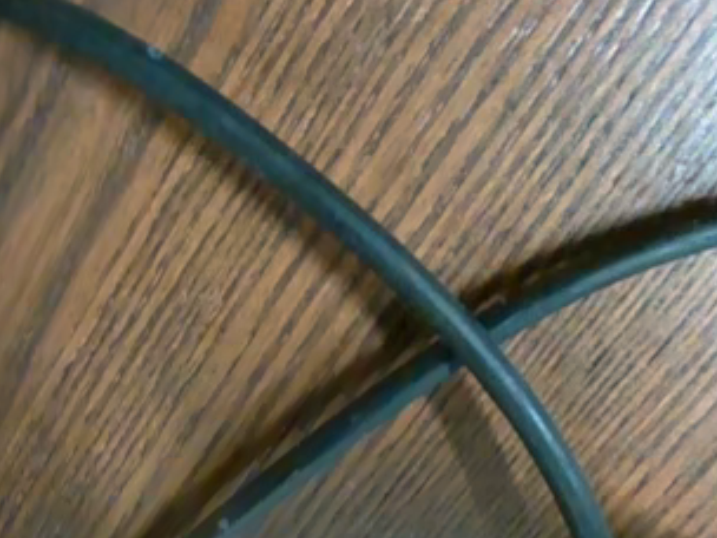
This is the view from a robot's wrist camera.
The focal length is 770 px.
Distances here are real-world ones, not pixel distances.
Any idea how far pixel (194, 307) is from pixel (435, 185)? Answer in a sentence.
The straight-line distance between pixel (194, 307) and pixel (435, 185) is 3.1 centimeters.
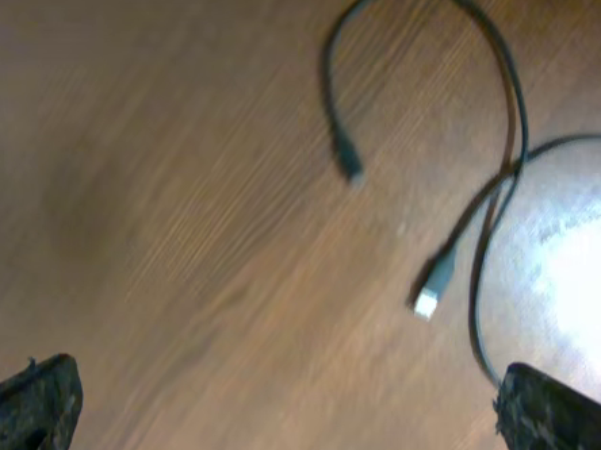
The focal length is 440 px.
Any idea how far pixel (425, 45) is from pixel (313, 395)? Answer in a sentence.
The straight-line distance between pixel (425, 45) and pixel (313, 395) is 25.4 centimeters.
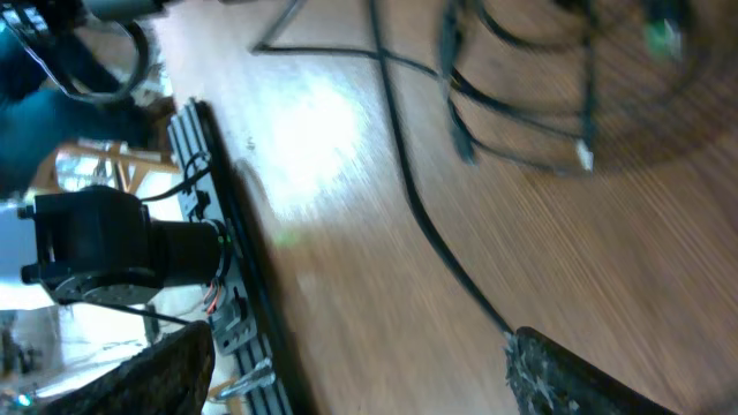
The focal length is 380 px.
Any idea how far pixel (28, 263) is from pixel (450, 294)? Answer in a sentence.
The straight-line distance between pixel (28, 263) and pixel (450, 294) is 28.6 centimeters.
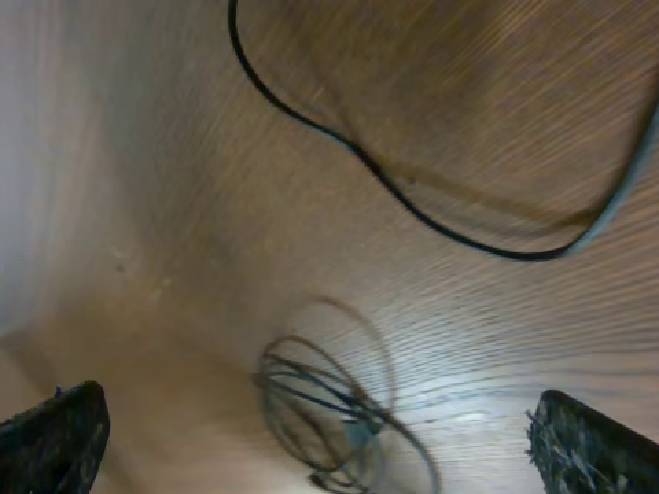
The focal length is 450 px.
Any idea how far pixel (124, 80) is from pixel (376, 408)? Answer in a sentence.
The straight-line distance between pixel (124, 80) and pixel (376, 408) is 25.3 centimeters.
